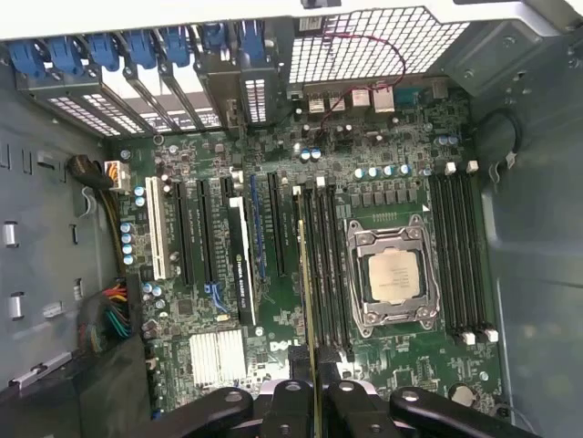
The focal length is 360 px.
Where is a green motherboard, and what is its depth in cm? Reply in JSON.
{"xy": [365, 150], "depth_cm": 32.4}
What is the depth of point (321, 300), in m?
0.315
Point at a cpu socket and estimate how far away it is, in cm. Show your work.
Pixel: (392, 277)
Edge pixels: (386, 229), (398, 322)
Size in pixels = √((398 − 386)² + (322 − 229)²) = 94 px
Actual size ≈ 8.2 cm
Depth = focal length × actual size / size in pixels = 360 × 8.2 / 94 = 31.4 cm
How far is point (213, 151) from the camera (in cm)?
31.7
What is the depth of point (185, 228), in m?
0.309
